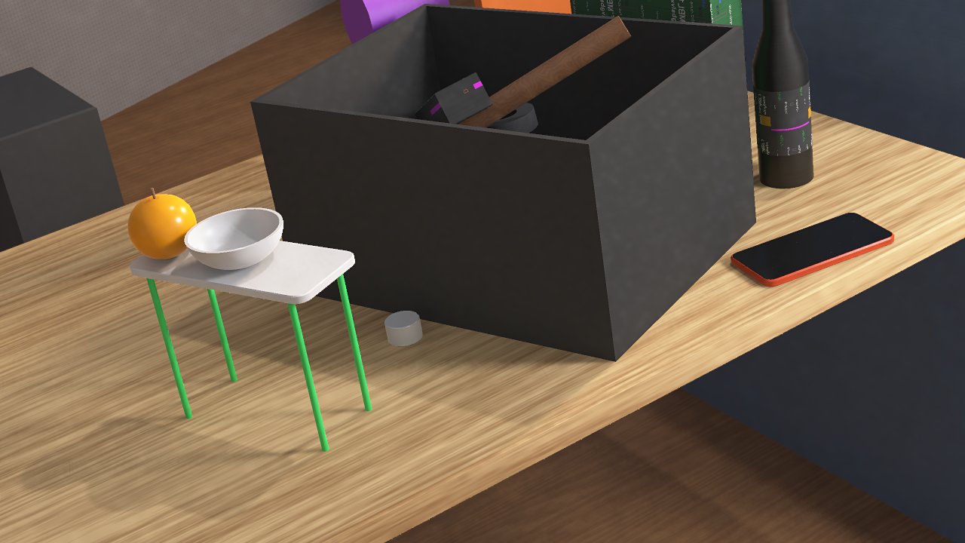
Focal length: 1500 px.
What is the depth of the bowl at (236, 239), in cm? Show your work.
Actual size: about 8.1 cm
Edges: (189, 251), (282, 228)
Size in pixels = sqrt((282 - 189)^2 + (251 - 228)^2) = 96 px
Distance = focal length * actual size / size in pixels = 1500 * 8.1 / 96 = 126.6 cm
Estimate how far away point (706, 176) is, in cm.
148.0
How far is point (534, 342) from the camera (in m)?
1.435
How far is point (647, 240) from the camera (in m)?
1.400
